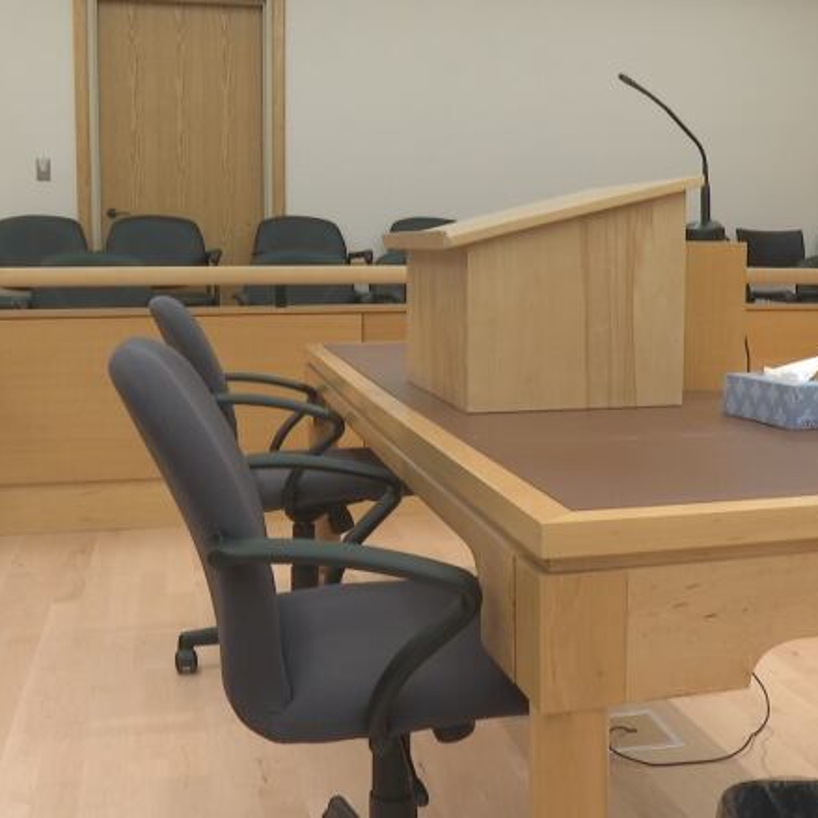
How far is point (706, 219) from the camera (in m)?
2.201
